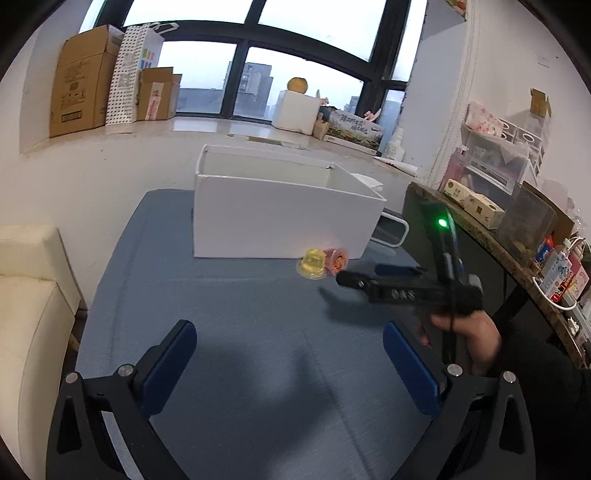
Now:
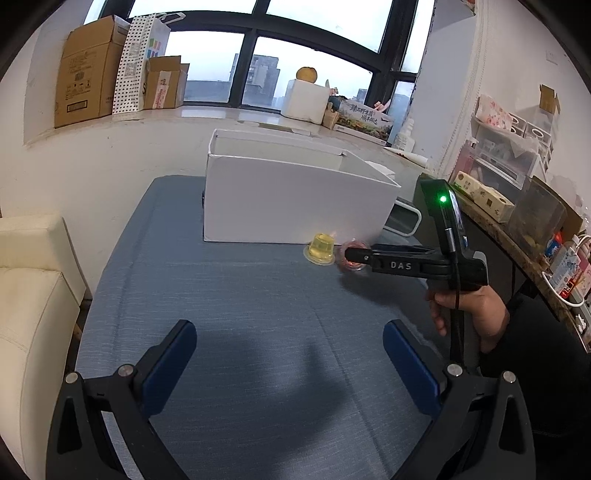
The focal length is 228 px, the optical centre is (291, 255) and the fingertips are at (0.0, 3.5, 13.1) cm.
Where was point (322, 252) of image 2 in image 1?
[314, 266]
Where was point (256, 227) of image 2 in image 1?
[245, 243]
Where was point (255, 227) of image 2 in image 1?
[244, 243]
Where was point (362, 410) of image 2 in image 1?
[345, 419]
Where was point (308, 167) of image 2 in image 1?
[295, 185]
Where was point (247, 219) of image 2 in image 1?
[235, 236]
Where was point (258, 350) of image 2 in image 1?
[249, 360]
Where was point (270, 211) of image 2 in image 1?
[258, 228]
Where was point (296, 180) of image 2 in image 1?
[281, 198]
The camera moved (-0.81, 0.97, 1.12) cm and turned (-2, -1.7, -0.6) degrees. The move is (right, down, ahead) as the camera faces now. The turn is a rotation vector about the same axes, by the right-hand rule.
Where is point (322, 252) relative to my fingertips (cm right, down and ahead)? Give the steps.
In image 1: (314, 266)
Lens distortion: small
Without the rotation = (314, 266) rotated by (2, 1.7, 0.6) degrees = (321, 258)
Shift in y = 258 - 252 = 6 px, too small to triangulate
Depth by eye: about 31.0 cm
Right of the camera = (x - centre x) * depth / focal length = (322 - 291) * 31.0 / 228 = 4.2 cm
Down from the camera = (y - centre y) * depth / focal length = (252 - 255) * 31.0 / 228 = -0.4 cm
From the fingertips = (right, down, depth) - fingertips = (4.2, -0.4, 31.0) - (0.0, 3.5, 13.1) = (4.2, -3.9, 17.9) cm
Between the fingers? no
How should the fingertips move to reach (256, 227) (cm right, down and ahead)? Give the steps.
In image 1: (245, 243)
Lens distortion: small
Without the rotation = (245, 243) rotated by (2, 1.7, 0.6) degrees = (252, 235)
Shift in y = 235 - 227 = 8 px, too small to triangulate
Depth by eye: about 29.9 cm
Right of the camera = (x - centre x) * depth / focal length = (256 - 291) * 29.9 / 228 = -4.6 cm
Down from the camera = (y - centre y) * depth / focal length = (227 - 255) * 29.9 / 228 = -3.7 cm
From the fingertips = (right, down, depth) - fingertips = (-4.6, -3.7, 29.9) - (0.0, 3.5, 13.1) = (-4.6, -7.2, 16.8) cm
Between the fingers? no
